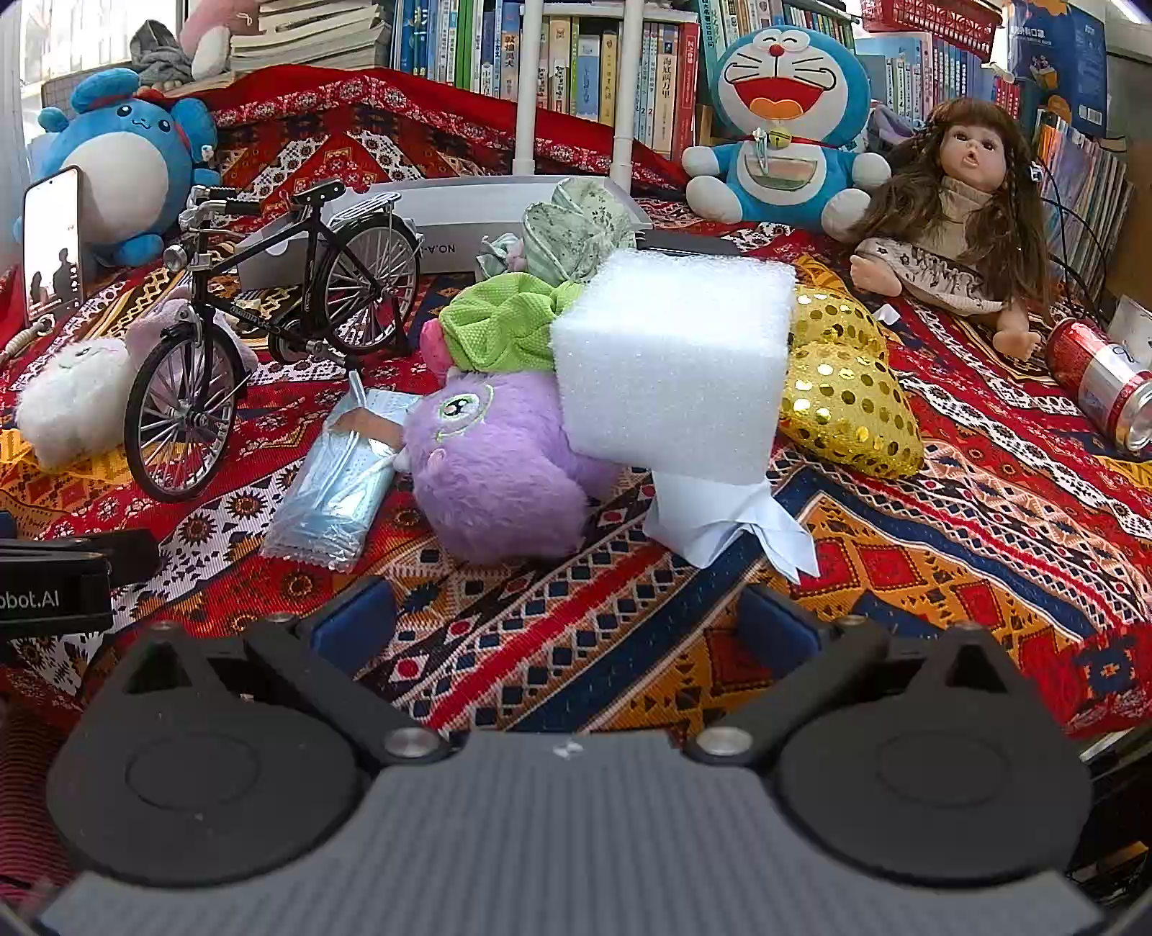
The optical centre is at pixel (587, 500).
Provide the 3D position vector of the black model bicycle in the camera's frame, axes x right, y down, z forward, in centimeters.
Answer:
-9.9, -7.0, 22.6
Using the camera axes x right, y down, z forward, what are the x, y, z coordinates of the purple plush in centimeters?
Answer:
-1.9, 0.8, 15.1
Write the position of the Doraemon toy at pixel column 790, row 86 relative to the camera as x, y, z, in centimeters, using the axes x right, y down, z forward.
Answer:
21.4, -36.4, 39.7
